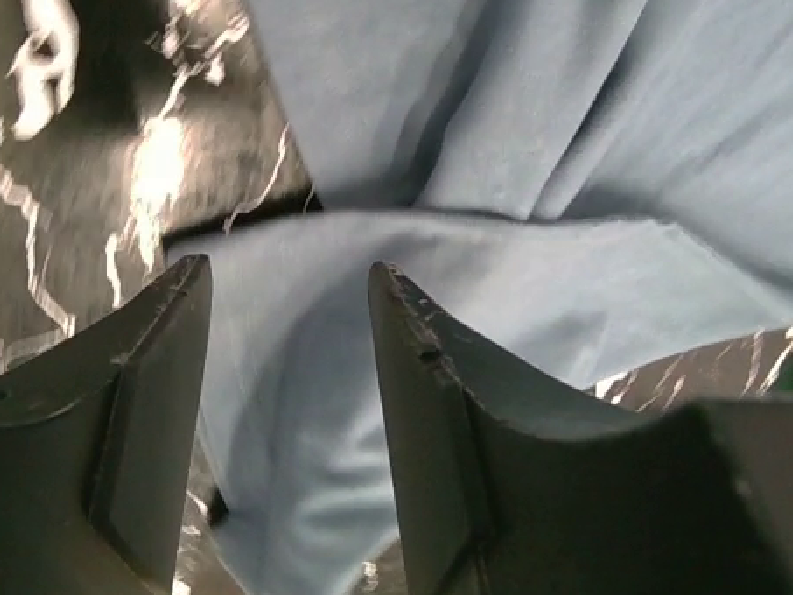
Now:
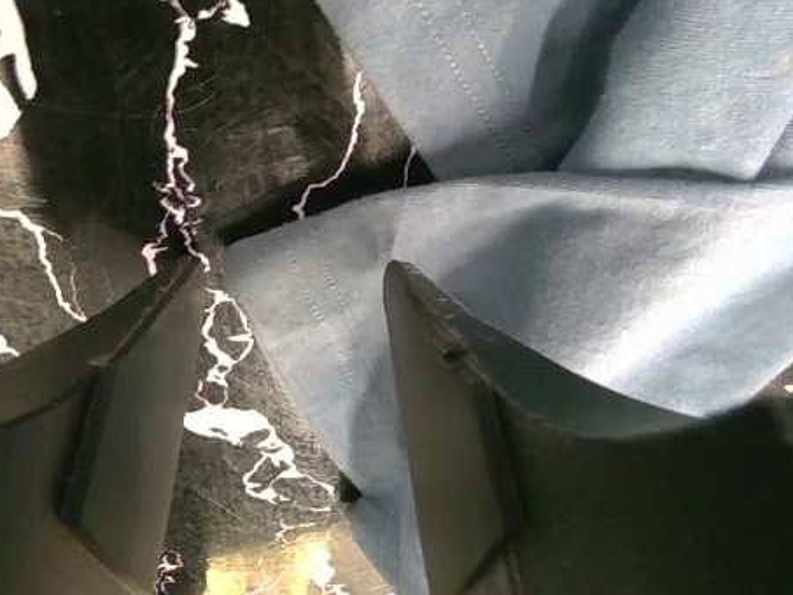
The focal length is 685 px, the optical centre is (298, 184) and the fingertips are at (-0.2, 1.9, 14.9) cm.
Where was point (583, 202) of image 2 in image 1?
[425, 230]
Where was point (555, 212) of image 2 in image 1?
[407, 237]
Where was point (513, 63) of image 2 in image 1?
[384, 136]
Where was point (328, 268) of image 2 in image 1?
[242, 276]
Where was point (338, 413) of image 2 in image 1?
[225, 420]
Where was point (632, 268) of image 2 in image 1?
[456, 279]
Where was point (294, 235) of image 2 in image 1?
[226, 246]
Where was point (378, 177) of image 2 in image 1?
[285, 209]
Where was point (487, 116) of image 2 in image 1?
[364, 170]
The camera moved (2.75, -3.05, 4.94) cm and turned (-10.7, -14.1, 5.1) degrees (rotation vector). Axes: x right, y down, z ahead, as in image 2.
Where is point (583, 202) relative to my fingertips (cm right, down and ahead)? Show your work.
Match in image 1: (425, 230)
Lens distortion: small
With the camera's turn undone = (425, 230) rotated by (10.7, 14.1, -5.1) degrees = (612, 79)
Shift in y = 79 - 202 = -123 px
Pixels from centre = 79 - 184 = -105 px
Depth = (focal length · move down - pixels from centre · move ahead) / shift = (685 · (-3.05) - (-105) · 4.94) / (-123) = (-2089.25 - (-518.7)) / (-123) = -1570.55 / (-123) = 12.8 cm
Right of the camera = (x - centre x) · depth / focal length = (583 - 298) · 12.8 / 685 = 5.3 cm
Down from the camera = (y - centre y) · depth / focal length = (202 - 184) · 12.8 / 685 = 0.3 cm
Offset = (right, down, depth) - fingertips = (5.3, 0.3, 12.8) - (-0.2, 1.9, 14.9) = (5.5, -1.6, -2.1) cm
Between the fingers? no
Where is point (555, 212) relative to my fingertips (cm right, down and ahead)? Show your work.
Match in image 1: (407, 237)
Lens distortion: small
With the camera's turn undone = (407, 237) rotated by (10.7, 14.1, -5.1) degrees = (591, 89)
Shift in y = 89 - 212 = -123 px
Pixels from centre = 89 - 184 = -95 px
Depth = (focal length · move down - pixels from centre · move ahead) / shift = (685 · (-3.05) - (-95) · 4.94) / (-123) = (-2089.25 - (-469.3)) / (-123) = -1619.95 / (-123) = 13.2 cm
Right of the camera = (x - centre x) · depth / focal length = (555 - 298) · 13.2 / 685 = 5.0 cm
Down from the camera = (y - centre y) · depth / focal length = (212 - 184) · 13.2 / 685 = 0.5 cm
Offset = (right, down, depth) - fingertips = (5.0, 0.5, 13.2) - (-0.2, 1.9, 14.9) = (5.2, -1.4, -1.7) cm
Between the fingers? no
